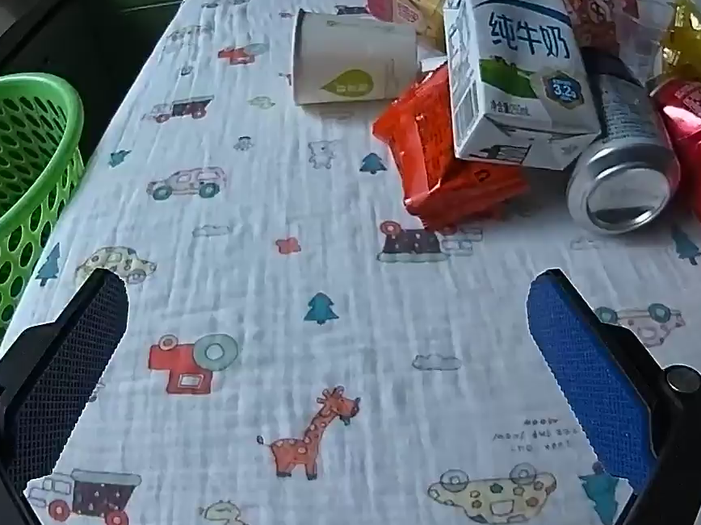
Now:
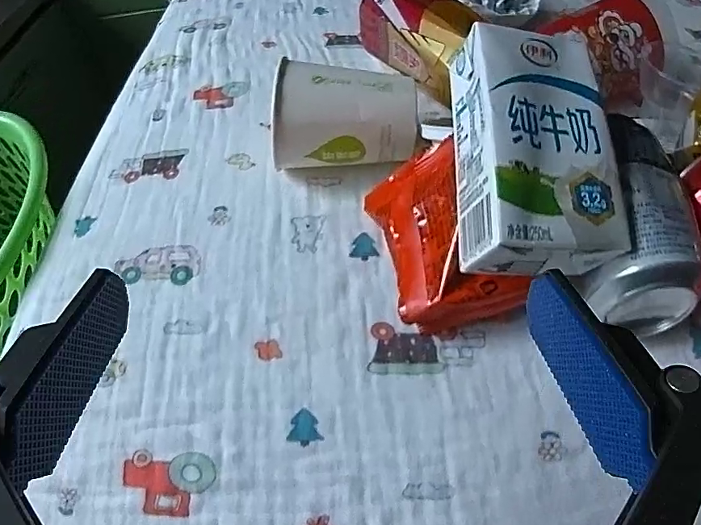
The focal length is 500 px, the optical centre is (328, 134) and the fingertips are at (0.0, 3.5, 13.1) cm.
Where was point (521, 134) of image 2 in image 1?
[500, 38]
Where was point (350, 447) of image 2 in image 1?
[362, 323]
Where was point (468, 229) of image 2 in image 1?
[459, 118]
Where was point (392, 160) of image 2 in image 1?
[396, 94]
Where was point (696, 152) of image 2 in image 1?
[664, 76]
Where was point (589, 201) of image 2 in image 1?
[560, 91]
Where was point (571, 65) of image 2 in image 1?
out of view
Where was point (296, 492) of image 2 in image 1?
[313, 365]
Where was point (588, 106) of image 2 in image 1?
[558, 25]
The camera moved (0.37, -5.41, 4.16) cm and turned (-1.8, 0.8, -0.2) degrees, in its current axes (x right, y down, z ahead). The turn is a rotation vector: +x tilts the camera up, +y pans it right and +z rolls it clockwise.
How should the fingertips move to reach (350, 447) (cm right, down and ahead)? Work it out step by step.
Same point in image 1: (362, 323)
Lens distortion: too large to triangulate
Depth ≈ 18.8 cm
Right of the camera ≈ 1.0 cm
Down from the camera ≈ 13.8 cm
From the fingertips = (right, down, depth) − fingertips = (1.0, 13.8, 18.8) − (0.0, 3.5, 13.1) = (1.0, 10.3, 5.7) cm
Is that point where the fingertips would close? no
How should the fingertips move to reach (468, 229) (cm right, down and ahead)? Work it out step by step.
Same point in image 1: (459, 118)
Lens distortion: small
Corrected for the turn = (459, 118) rotated by (1.8, -0.8, 0.2) degrees = (452, 103)
Disparity in y = 103 − 229 = -126 px
Pixels from centre = 103 − 134 = -31 px
Depth = (focal length × move down − pixels from centre × move ahead) / disparity = (500 × (-5.41) − (-31) × 4.16) / (-126) = (-2705 − (-128.96)) / (-126) = -2576.04 / (-126) = 20.4 cm
Right of the camera ≈ 5.9 cm
Down from the camera ≈ 4.1 cm
From the fingertips = (right, down, depth) − fingertips = (5.9, 4.1, 20.4) − (0.0, 3.5, 13.1) = (5.9, 0.6, 7.3) cm
Is that point where the fingertips would close? no
